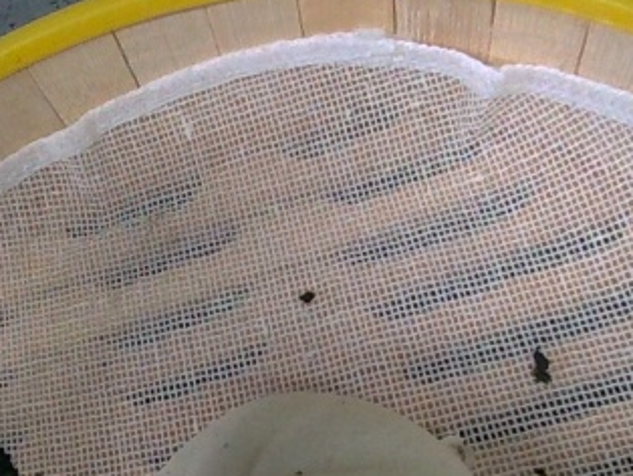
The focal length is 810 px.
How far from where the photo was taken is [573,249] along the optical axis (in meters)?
0.150

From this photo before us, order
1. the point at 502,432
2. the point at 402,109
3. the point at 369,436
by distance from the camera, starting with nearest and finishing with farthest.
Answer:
the point at 369,436 → the point at 502,432 → the point at 402,109

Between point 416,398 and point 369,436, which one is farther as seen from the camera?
point 416,398

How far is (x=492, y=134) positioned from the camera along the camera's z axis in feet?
0.515

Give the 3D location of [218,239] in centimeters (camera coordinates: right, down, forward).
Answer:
(-2.0, 0.0, 16.2)

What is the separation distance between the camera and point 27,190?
0.529ft

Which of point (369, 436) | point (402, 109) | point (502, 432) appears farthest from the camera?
point (402, 109)

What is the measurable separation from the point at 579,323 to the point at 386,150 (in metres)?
0.049

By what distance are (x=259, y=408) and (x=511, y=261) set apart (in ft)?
0.198

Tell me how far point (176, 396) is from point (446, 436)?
0.050m

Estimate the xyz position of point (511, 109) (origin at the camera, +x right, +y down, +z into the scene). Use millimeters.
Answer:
(35, -23, 153)

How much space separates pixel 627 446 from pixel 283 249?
7.1cm

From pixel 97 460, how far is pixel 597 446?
8.7 centimetres

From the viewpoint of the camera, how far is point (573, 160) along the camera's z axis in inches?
5.95

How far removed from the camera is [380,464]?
0.108 metres

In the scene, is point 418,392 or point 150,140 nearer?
point 418,392

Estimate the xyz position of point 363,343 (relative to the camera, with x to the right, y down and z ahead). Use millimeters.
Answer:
(9, 20, 147)

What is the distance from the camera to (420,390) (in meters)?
0.142

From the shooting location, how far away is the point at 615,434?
0.440 ft

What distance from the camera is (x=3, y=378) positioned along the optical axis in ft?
0.500

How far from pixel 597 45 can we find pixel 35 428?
11.9 centimetres

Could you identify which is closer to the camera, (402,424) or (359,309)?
(402,424)

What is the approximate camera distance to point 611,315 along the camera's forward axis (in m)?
0.144
